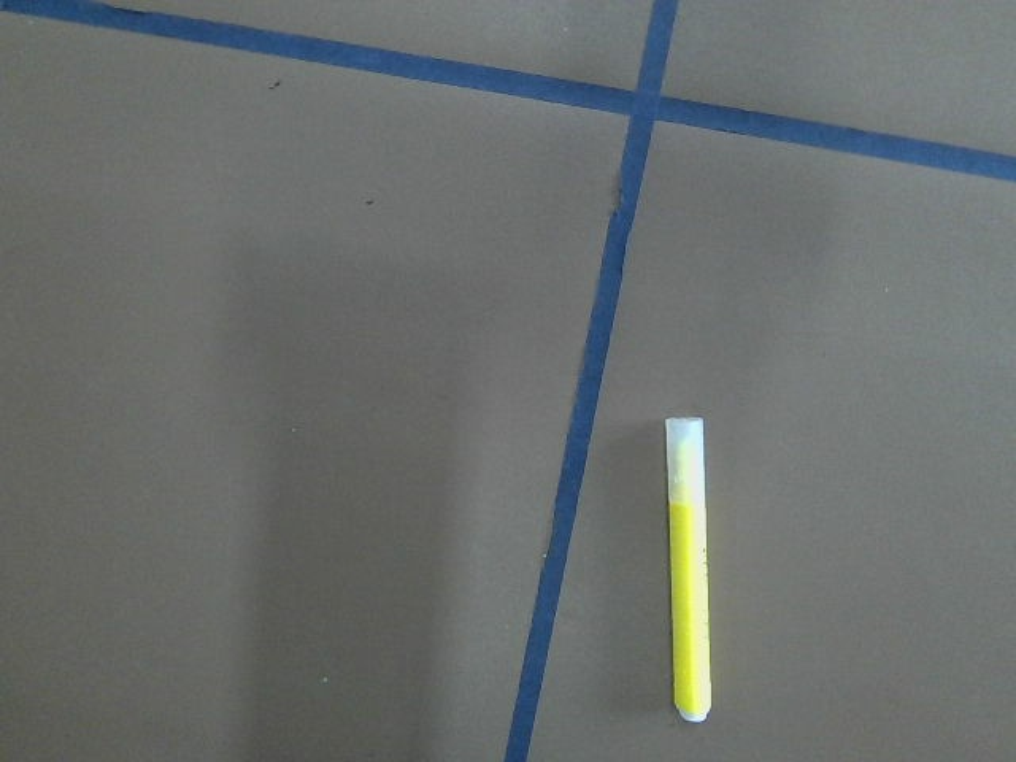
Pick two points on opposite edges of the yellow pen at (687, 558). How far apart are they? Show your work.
True size ~ 13.3 cm
Edges: (684, 417), (692, 721)
Size in pixels = sqrt((692 - 684)**2 + (721 - 417)**2) = 304 px
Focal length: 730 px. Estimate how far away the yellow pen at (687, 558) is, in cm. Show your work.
Distance from the camera = focal length * true size / size in pixels = 730 * 13.3 / 304 = 31.9 cm
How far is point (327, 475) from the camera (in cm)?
33.2
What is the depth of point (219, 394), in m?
0.332
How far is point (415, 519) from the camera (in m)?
0.331
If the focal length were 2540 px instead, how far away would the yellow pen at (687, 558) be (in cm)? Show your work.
Distance from the camera = focal length * true size / size in pixels = 2540 * 13.3 / 304 = 111.1 cm
